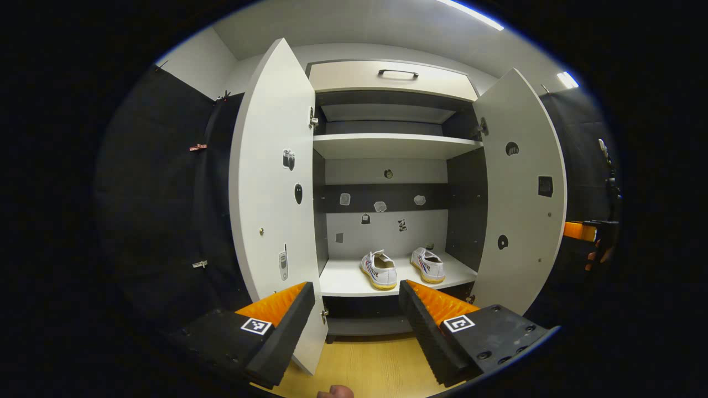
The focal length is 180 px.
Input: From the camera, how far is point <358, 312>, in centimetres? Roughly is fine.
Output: Around 53 cm.
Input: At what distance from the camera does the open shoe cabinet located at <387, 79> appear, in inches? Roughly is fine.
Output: Around 15 in.
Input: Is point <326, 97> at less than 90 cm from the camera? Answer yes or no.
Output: Yes.
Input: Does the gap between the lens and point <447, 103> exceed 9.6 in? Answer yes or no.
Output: Yes.
